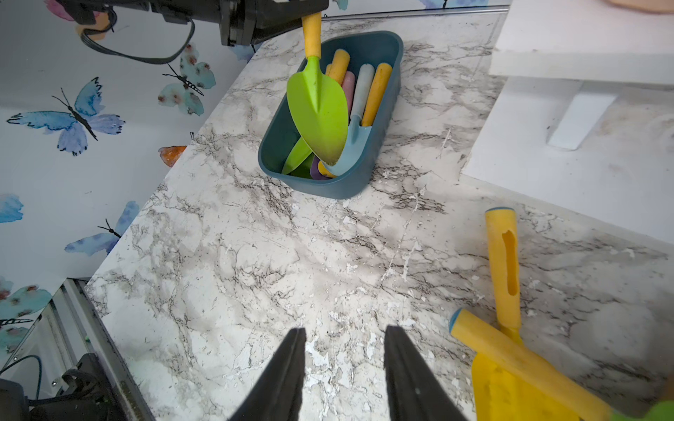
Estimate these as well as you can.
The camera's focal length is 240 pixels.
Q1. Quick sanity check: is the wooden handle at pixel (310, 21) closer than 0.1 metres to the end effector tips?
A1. no

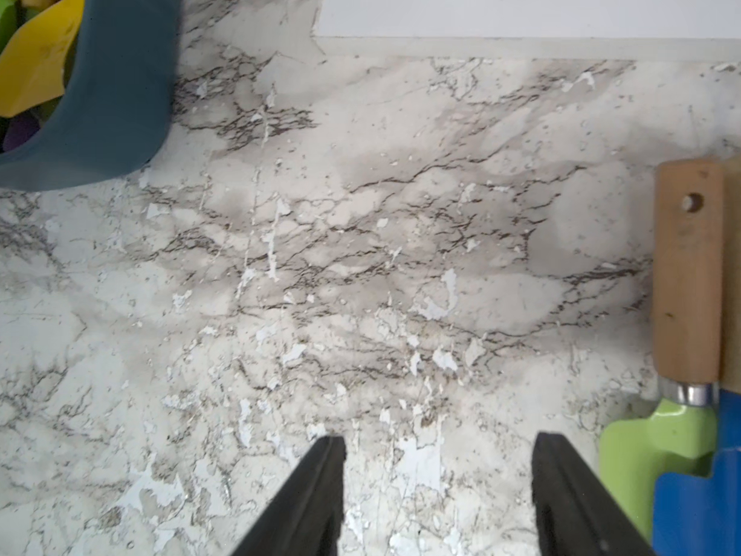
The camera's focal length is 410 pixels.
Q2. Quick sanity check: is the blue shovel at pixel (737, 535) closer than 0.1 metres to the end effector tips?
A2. no

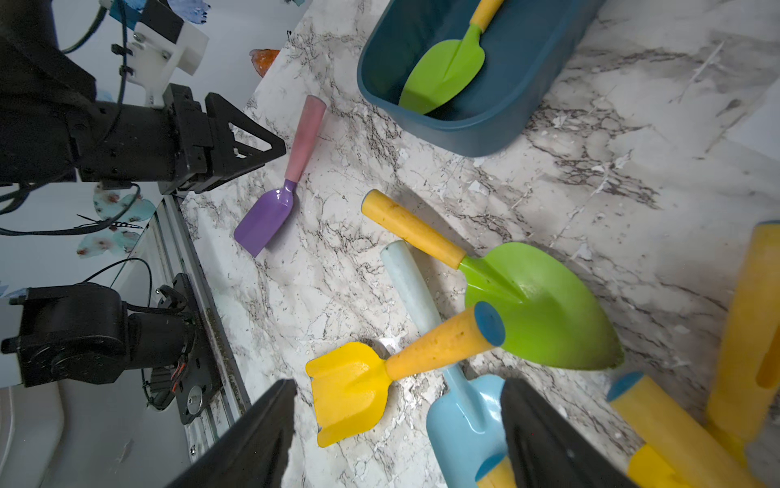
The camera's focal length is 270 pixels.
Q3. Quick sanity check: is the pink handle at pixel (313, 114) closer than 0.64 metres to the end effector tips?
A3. yes

